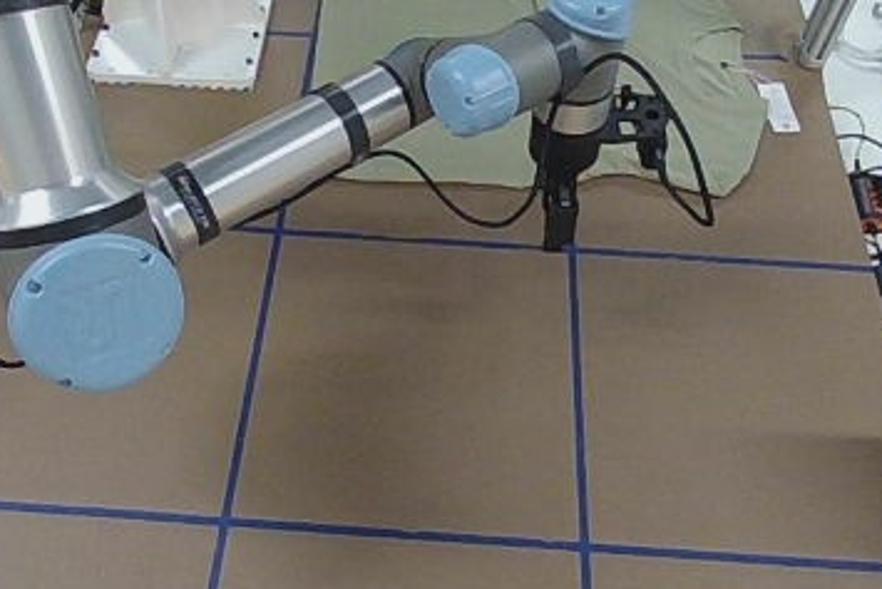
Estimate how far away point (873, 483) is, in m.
1.046
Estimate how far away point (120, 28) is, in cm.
145.9
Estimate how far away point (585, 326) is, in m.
1.166
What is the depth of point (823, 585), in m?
0.980
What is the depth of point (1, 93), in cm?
60.1
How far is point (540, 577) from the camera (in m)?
0.984
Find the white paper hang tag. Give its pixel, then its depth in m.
(781, 110), 1.387 m
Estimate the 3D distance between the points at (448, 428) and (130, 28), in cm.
83.7
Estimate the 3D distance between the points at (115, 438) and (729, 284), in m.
0.795
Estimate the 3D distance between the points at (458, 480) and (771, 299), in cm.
48.3
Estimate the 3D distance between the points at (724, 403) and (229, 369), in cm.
60.1
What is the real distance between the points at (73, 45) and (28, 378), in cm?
62.0
